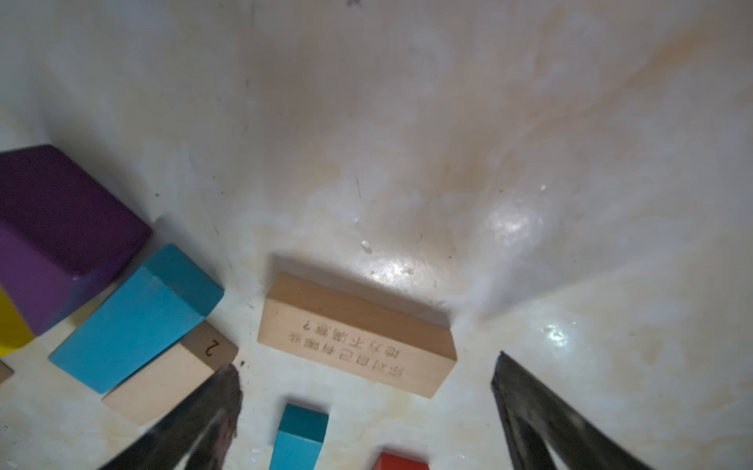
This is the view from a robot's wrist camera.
**To tow the engraved wood brick at (322, 325) over to the purple block at (71, 235), which way should the robot drag it, left or right?**
Left

**Are both of these false from the camera's view: 'the purple block at (71, 235) is left of the gripper' and 'the gripper is right of the purple block at (71, 235)'?**
No

